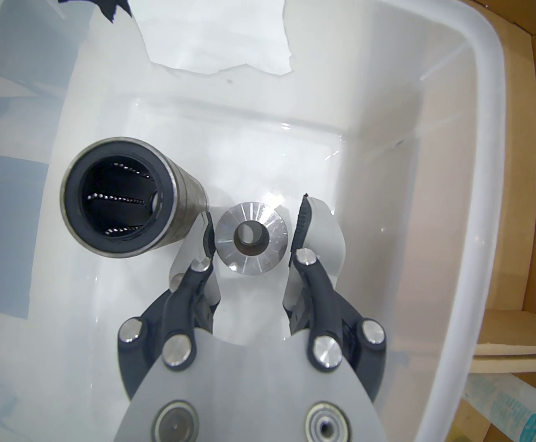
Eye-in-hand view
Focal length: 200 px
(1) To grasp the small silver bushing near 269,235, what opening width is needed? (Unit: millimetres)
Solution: 37 millimetres
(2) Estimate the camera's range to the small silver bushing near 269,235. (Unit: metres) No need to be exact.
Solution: 0.10 metres
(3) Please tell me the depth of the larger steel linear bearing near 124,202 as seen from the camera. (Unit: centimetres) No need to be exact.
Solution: 11 centimetres
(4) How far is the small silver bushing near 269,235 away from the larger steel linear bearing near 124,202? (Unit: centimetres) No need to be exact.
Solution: 8 centimetres
